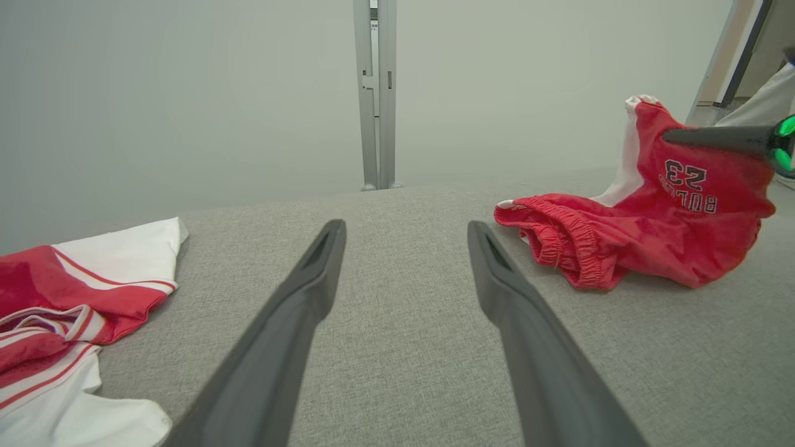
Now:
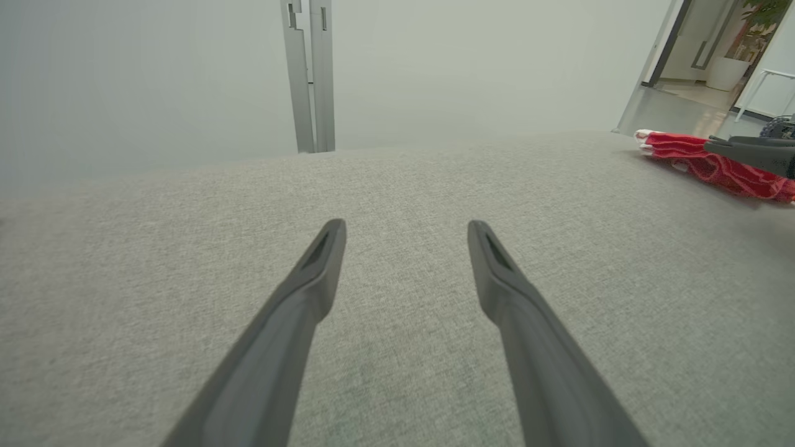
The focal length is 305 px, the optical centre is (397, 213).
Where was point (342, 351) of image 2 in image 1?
[408, 320]
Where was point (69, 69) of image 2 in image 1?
[203, 126]
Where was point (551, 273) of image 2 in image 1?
[555, 284]
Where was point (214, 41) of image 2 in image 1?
[306, 102]
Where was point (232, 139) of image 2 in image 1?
[314, 175]
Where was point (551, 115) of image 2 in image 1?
[597, 147]
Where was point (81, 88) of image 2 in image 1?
[211, 139]
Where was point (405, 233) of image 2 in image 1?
[450, 252]
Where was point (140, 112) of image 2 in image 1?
[250, 155]
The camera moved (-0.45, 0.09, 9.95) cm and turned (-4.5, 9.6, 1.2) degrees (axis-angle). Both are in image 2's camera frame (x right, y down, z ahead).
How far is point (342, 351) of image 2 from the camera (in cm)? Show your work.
Match in image 1: (408, 320)
Lens distortion: small
With the camera's turn undone = (408, 320) rotated by (4.5, -9.6, -1.2) degrees = (359, 295)
Shift in y = 295 - 351 = -56 px
Pixels from centre = 295 - 213 = 82 px
Depth = (focal length * move down - pixels from centre * move ahead) / shift = (305 * 0.09 - 82 * 9.95) / (-56) = (27.45 - 815.9) / (-56) = -788.45 / (-56) = 14.1 cm
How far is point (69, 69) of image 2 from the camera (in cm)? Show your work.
Match in image 1: (203, 126)
Lens distortion: too large to triangulate
Depth by eye ≈ 42.9 cm
